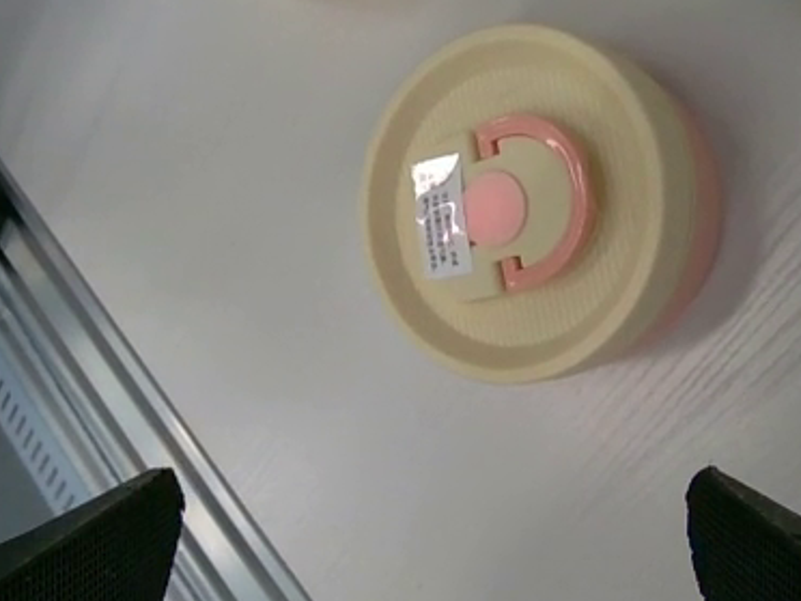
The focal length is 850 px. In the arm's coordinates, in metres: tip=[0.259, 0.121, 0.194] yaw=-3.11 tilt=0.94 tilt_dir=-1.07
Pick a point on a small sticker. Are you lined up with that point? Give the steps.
Small sticker: at (438, 182)
Where the gripper would land if lowered straight down: (700, 404)
Error right in the image ≈ -0.074 m
Error up in the image ≈ 0.076 m
Image right, in the arm's axes = (cos(yaw), sin(yaw)) = (cos(-3.11), sin(-3.11)) = (-1.000, -0.032)
Image up, in the arm's axes = (-sin(yaw), cos(yaw)) = (0.032, -1.000)
Move = error right × image right + error up × image up = -0.074 × (-1.000, -0.032) + 0.076 × (0.032, -1.000) = (0.076, -0.074) m
Goal = tip + move = (0.259, 0.121) + (0.076, -0.074) = (0.335, 0.047) m
Distance to move = √(0.076² + (-0.074)²) = 0.106 m
Lined up (within 0.02 m)? 0.106 ≥ 0.02, so no
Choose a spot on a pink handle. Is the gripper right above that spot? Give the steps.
Pink handle: at (520, 278)
Where the gripper would land if lowered straight down: (700, 404)
Error right in the image ≈ -0.044 m
Error up in the image ≈ 0.043 m
Image right, in the arm's axes = (cos(yaw), sin(yaw)) = (cos(-3.11), sin(-3.11)) = (-1.000, -0.032)
Image up, in the arm's axes = (-sin(yaw), cos(yaw)) = (0.032, -1.000)
Move = error right × image right + error up × image up = -0.044 × (-1.000, -0.032) + 0.043 × (0.032, -1.000) = (0.045, -0.042) m
Goal = tip + move = (0.259, 0.121) + (0.045, -0.042) = (0.304, 0.079) m
Distance to move = √(0.045² + (-0.042)²) = 0.062 m
Lined up (within 0.02 m)? 0.062 ≥ 0.02, so no
